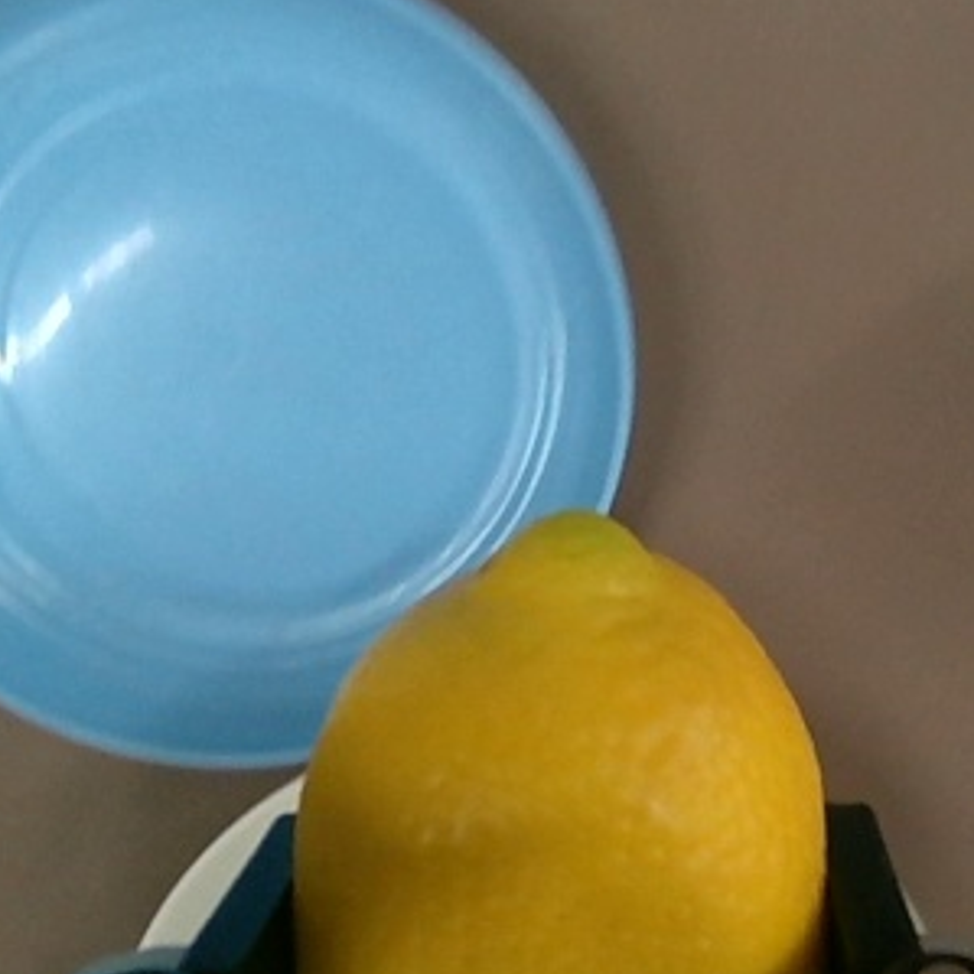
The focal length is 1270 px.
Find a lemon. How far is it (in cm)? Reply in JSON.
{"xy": [558, 845], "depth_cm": 12.0}
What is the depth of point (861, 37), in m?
0.308
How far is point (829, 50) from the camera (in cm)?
30.8
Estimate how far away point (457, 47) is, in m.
0.285
